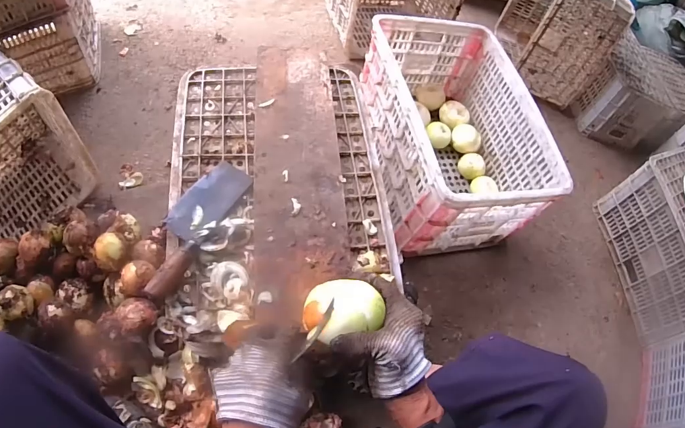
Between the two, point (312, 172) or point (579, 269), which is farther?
point (579, 269)

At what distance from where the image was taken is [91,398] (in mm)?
367

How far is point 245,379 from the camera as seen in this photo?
0.339 m

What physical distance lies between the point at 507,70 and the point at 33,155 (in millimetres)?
1248

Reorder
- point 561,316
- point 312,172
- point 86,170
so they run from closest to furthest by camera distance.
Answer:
1. point 312,172
2. point 86,170
3. point 561,316

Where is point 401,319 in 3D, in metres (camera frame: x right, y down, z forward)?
(0.062, 0.106, 0.403)

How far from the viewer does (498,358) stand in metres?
0.559

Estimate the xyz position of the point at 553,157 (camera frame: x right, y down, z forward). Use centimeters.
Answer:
(48.6, -12.4, 83.3)

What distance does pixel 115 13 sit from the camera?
3.698 feet

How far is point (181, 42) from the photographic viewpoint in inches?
43.41

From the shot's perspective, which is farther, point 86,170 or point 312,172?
point 86,170

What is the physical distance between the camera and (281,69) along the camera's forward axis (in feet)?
2.337

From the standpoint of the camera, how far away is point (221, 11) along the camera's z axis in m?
1.208

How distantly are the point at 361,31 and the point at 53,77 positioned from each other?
3.299 ft

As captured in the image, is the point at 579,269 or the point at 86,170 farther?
the point at 579,269

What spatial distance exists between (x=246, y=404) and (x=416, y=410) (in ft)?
0.570

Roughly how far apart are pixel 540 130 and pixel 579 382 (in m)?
0.621

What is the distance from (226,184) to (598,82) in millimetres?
1361

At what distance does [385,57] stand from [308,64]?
199 mm

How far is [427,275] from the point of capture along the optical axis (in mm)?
958

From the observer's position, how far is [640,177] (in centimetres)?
100.3

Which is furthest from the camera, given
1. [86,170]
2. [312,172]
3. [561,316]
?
[561,316]

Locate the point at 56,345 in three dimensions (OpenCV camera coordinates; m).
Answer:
(-0.562, 0.274, 0.639)
